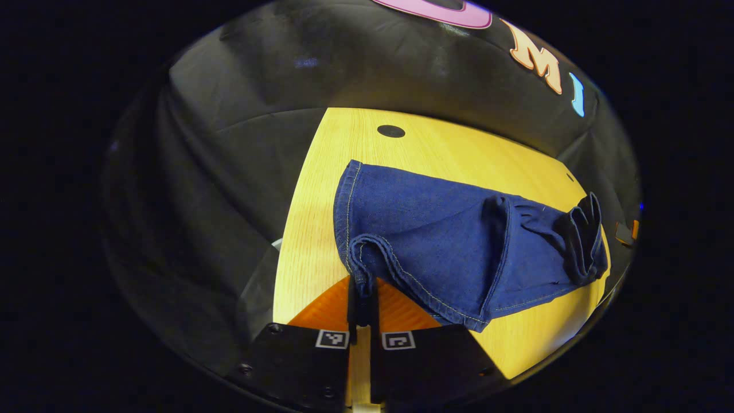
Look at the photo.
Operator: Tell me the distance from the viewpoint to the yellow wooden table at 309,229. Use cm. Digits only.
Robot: 17.7
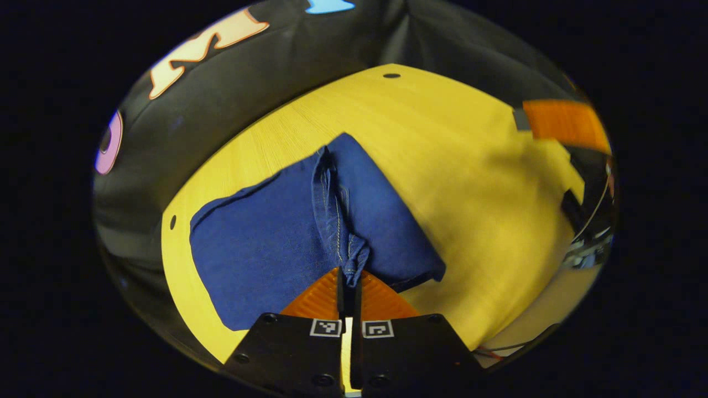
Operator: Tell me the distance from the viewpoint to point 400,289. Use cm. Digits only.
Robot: 13.5
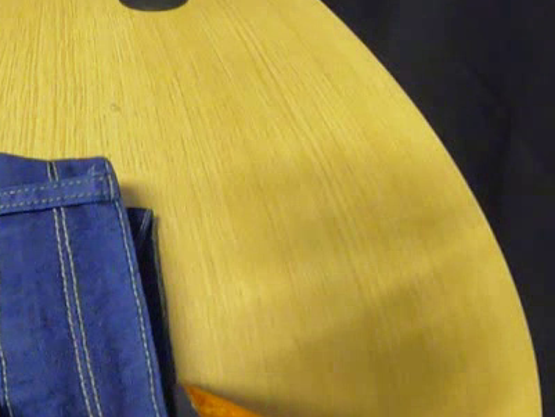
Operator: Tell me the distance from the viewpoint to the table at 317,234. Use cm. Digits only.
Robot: 21.9
